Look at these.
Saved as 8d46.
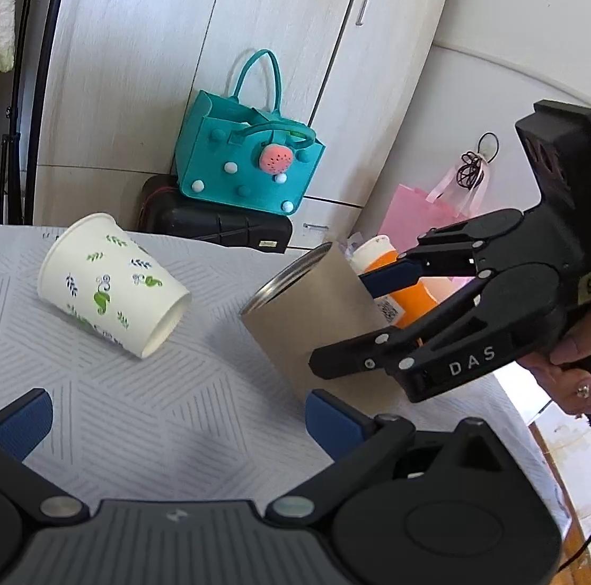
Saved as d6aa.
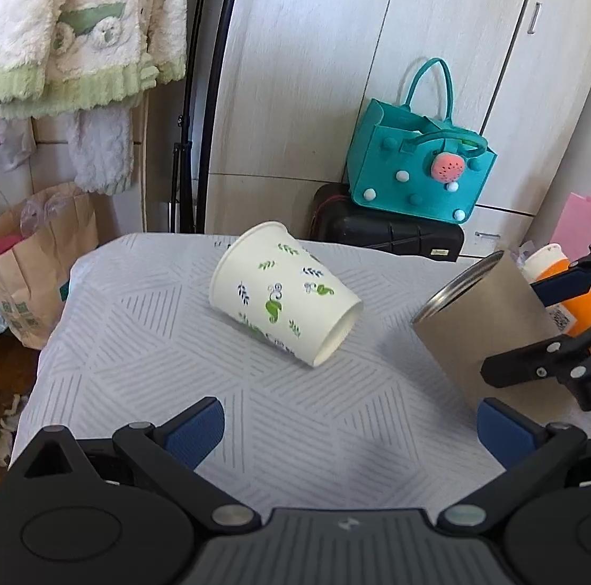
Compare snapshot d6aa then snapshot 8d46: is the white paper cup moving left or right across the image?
Left.

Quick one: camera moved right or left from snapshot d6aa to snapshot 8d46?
Right.

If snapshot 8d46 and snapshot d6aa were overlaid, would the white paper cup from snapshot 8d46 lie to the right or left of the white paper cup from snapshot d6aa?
Left.

